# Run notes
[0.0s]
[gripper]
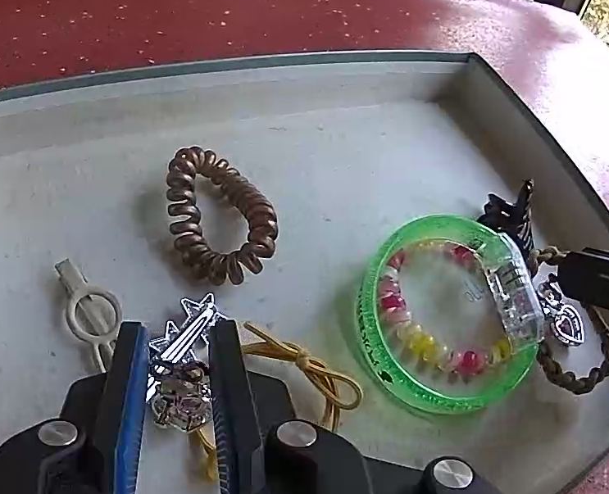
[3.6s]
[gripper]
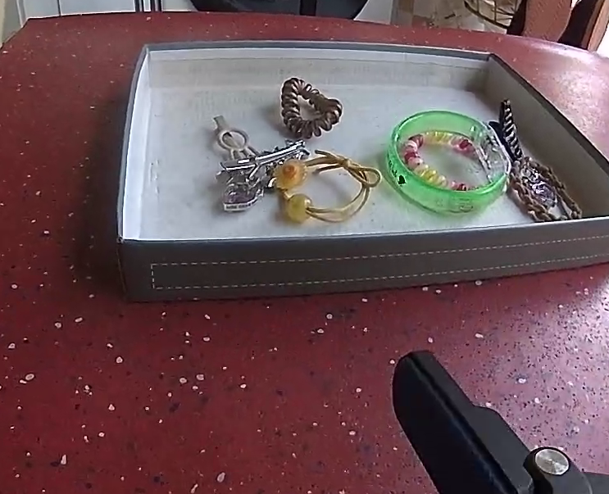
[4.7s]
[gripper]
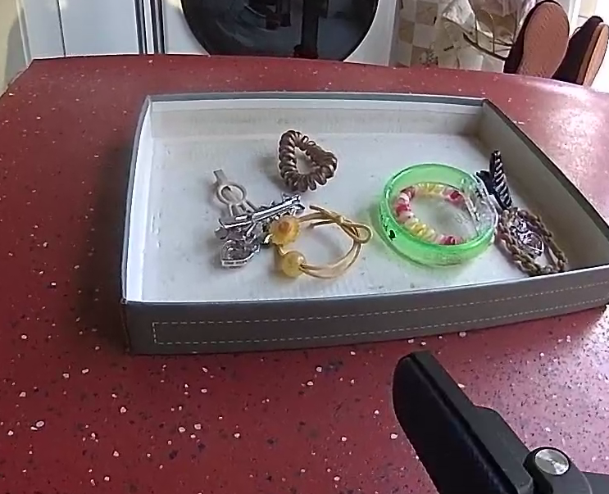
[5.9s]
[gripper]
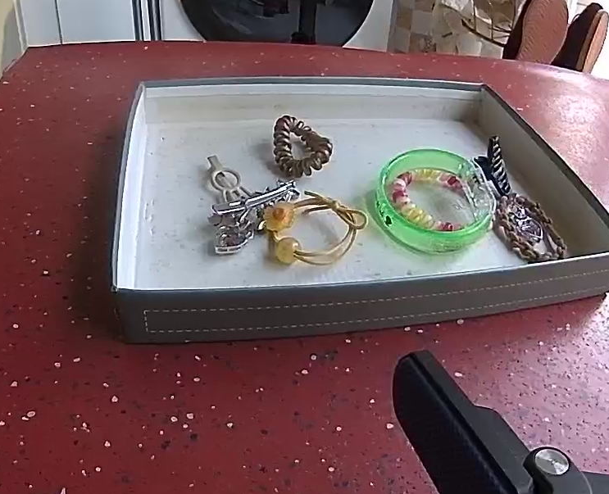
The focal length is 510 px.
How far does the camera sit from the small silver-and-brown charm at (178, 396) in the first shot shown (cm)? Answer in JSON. {"answer_cm": 14.7}
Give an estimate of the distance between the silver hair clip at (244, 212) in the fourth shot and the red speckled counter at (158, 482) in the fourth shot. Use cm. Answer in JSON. {"answer_cm": 15.4}
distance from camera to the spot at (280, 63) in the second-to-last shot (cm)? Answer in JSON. {"answer_cm": 51.8}
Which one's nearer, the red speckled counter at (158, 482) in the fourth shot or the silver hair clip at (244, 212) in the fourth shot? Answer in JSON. {"answer": "red speckled counter"}
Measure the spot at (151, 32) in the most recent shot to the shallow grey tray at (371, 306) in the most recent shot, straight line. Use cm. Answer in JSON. {"answer_cm": 92.9}
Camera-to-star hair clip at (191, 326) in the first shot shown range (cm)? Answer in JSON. {"answer_cm": 16.4}
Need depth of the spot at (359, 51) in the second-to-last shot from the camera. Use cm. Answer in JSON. {"answer_cm": 127.4}
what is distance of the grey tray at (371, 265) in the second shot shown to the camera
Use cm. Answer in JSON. {"answer_cm": 21.9}
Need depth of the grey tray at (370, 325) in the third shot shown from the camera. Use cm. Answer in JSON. {"answer_cm": 23.7}
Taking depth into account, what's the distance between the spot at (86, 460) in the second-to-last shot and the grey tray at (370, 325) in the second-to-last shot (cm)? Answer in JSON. {"answer_cm": 13.9}
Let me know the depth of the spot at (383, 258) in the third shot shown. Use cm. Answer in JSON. {"answer_cm": 29.0}
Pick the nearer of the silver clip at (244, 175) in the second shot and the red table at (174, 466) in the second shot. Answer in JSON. {"answer": "red table"}
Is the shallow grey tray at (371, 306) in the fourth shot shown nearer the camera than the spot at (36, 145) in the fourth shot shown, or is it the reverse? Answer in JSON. {"answer": "shallow grey tray at (371, 306) in the fourth shot shown"}
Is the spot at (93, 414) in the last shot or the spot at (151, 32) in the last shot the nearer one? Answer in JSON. {"answer": "spot at (93, 414) in the last shot"}
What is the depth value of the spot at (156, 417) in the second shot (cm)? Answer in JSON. {"answer_cm": 17.4}
